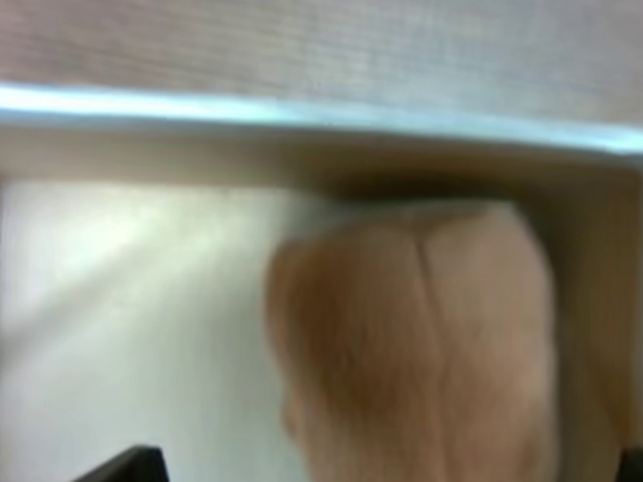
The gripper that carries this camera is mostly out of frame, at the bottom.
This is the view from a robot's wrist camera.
Prompt: Is the container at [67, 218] leftward or rightward of the gripper?
Response: Compared with the jaws, the container is off to the left.

Prompt: How far in front of the tool tip does the brown plush toy sit along the tool axis, ignoring sideways offset?
Response: Ignoring sideways offset, the brown plush toy is ahead of the fingertips along the gripper's axis by 4.6 cm.

Prompt: What side-to-side motion aligns the claw with the brown plush toy?
Response: The arm's lateral step to align the jaws with the brown plush toy is 0.7 cm right.

